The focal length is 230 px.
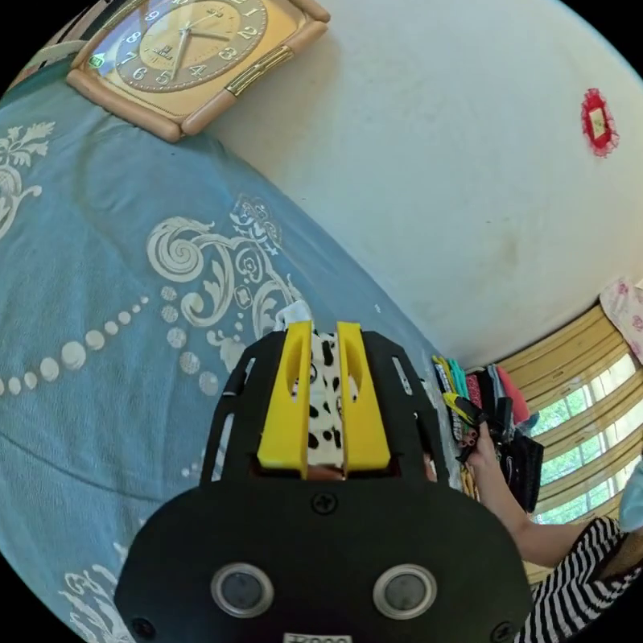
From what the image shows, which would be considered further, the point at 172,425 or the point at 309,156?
the point at 309,156

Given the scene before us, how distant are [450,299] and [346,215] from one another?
679 millimetres

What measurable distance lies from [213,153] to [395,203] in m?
0.507

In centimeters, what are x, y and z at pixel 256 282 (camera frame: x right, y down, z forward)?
(-9.7, -5.9, 32.6)

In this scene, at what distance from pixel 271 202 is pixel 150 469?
0.528m

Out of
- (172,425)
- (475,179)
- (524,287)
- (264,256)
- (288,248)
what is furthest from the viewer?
(524,287)

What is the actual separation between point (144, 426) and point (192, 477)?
0.059 metres

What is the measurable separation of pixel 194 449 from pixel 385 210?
2.349 ft

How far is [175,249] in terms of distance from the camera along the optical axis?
0.771ft

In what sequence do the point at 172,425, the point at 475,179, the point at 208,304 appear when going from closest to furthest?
the point at 172,425 < the point at 208,304 < the point at 475,179

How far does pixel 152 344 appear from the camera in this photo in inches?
6.84

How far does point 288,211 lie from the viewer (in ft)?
1.716

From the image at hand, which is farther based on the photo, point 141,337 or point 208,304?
point 208,304

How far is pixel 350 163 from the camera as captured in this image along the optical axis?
51.0cm

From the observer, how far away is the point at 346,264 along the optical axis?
659 mm

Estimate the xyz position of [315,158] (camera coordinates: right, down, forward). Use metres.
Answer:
(-0.018, -0.419, 0.493)

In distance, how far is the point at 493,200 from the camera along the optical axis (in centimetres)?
57.2

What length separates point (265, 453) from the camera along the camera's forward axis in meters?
0.062

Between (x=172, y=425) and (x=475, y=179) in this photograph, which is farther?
(x=475, y=179)

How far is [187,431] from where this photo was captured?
163 mm

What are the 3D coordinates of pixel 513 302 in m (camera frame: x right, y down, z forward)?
(1.127, -0.128, 1.030)

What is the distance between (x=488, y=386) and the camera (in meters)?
1.257

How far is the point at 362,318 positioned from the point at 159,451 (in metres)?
0.503
